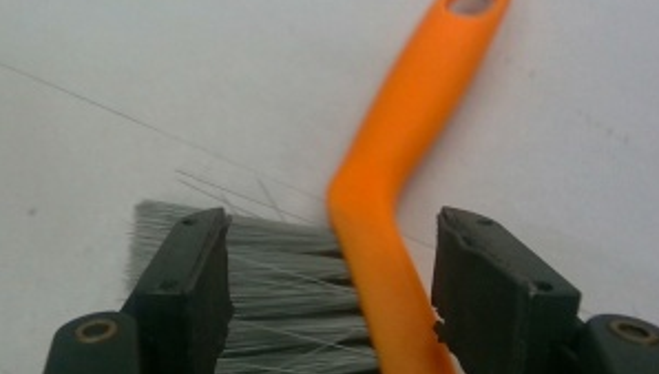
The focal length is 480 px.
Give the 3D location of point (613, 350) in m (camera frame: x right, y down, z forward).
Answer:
(0.036, 0.021, 0.063)

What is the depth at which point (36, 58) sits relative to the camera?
198 millimetres

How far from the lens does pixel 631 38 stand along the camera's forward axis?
17.0cm

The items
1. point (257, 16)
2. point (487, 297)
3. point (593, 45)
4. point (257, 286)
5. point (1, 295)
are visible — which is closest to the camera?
point (487, 297)

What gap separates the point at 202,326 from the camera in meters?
0.073

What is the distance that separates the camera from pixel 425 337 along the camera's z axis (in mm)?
105

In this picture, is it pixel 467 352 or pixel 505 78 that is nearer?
pixel 467 352

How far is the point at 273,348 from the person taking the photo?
114 mm

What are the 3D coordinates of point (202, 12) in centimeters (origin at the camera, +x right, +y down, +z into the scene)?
(-5.3, -7.2, 20.0)

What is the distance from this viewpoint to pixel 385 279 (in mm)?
117

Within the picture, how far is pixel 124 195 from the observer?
6.32 inches

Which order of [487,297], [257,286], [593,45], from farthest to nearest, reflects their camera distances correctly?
[593,45] → [257,286] → [487,297]

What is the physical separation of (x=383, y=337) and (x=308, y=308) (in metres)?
0.021

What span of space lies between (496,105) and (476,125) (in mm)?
10

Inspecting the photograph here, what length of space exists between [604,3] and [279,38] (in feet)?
0.377

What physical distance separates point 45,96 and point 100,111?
0.029m

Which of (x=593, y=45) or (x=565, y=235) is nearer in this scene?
(x=565, y=235)

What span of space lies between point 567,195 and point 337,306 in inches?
3.03

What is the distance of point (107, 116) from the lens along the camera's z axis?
17.8cm

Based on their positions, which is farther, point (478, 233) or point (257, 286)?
point (257, 286)

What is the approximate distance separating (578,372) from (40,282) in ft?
0.498

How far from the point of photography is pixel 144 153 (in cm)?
16.8

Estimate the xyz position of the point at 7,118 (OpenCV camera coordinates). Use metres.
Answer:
(-0.129, -0.028, 0.184)
